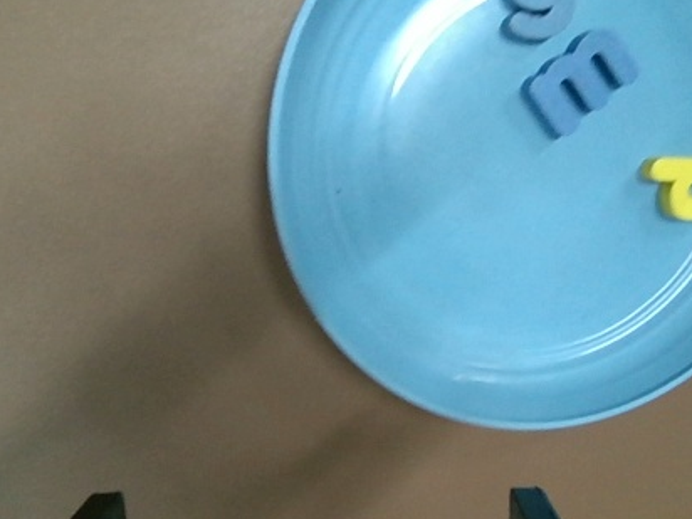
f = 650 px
Query: Drag the yellow letter horizontally toward the nearest side edge of the frame. Which of its sides is at the back, left or right?
Result: Left
Query: If the yellow letter slid straight away from the gripper, which way would it move across this image, right or left?
Result: Right
